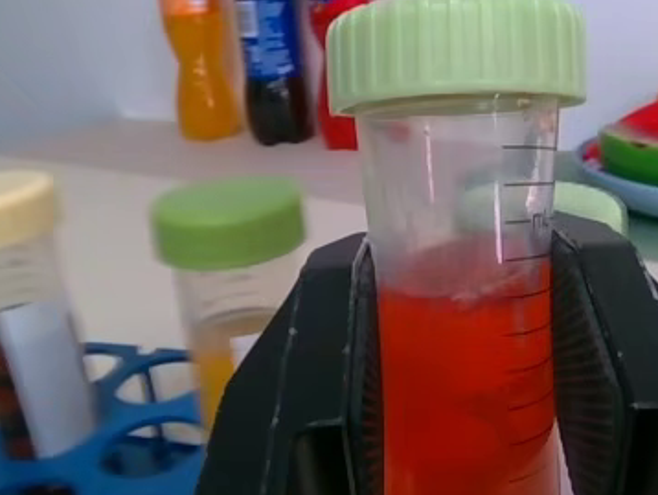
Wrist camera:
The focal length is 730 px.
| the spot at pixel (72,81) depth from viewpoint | 0.97 m |
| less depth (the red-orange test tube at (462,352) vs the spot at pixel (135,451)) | the red-orange test tube at (462,352) |
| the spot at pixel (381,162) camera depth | 0.09 m |
